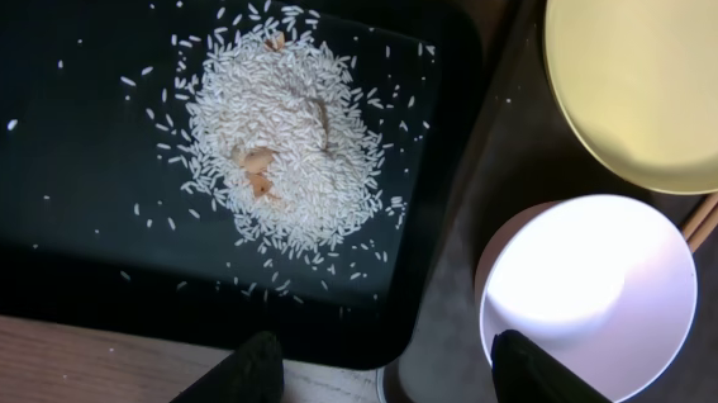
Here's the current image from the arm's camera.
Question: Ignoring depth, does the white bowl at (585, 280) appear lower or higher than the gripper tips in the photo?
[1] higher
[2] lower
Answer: 1

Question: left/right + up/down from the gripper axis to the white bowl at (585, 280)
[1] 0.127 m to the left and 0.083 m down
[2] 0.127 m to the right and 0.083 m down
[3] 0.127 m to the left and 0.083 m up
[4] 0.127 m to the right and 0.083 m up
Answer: 2

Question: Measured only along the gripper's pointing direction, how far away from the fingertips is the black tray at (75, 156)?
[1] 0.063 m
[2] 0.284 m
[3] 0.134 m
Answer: 3

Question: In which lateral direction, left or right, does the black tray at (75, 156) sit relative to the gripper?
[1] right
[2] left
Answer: 2

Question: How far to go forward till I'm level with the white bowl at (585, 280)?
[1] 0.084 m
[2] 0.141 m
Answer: 2

